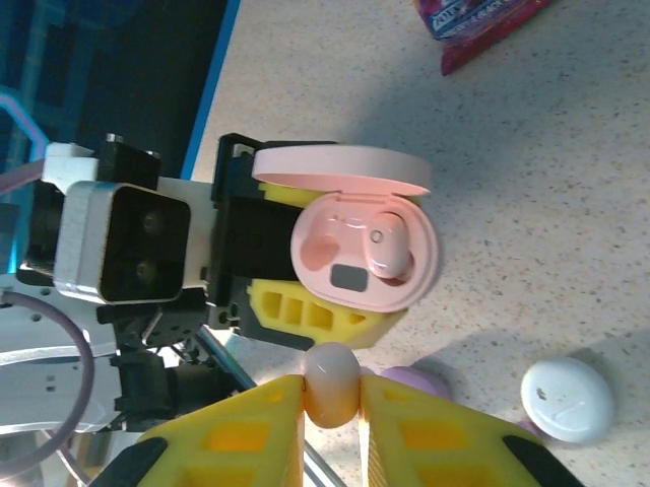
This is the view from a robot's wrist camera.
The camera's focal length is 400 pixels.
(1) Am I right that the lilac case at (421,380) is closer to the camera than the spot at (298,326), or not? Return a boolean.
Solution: false
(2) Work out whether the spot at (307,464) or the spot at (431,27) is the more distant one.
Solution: the spot at (307,464)
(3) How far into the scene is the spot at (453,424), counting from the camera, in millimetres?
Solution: 69 millimeters
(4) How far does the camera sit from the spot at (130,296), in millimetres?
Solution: 140 millimeters
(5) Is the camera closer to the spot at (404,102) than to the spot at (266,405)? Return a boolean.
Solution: false
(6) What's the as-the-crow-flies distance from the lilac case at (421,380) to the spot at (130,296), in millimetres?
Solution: 231 millimeters
